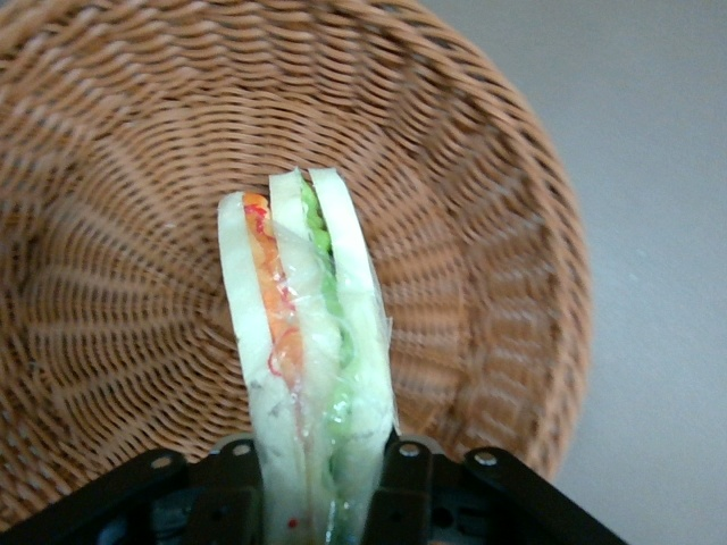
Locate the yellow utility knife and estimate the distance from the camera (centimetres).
No yellow utility knife in view, so I can't say.

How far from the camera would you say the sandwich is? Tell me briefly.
It's about 13.5 centimeters away.

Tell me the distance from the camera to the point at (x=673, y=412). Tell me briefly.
24.9 centimeters.

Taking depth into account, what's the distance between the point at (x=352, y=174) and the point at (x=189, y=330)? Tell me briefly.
Best guess: 11.0 centimeters.

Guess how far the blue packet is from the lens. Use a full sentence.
This image doesn't seem to have a blue packet in it.

